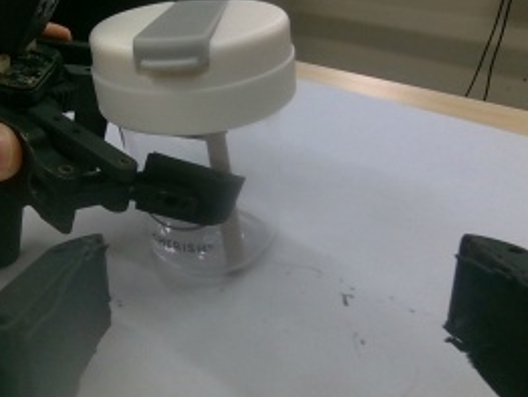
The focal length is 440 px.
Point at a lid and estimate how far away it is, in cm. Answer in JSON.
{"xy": [194, 73], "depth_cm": 14.6}
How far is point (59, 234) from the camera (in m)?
0.254
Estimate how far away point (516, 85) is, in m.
1.252
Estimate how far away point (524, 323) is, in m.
0.078
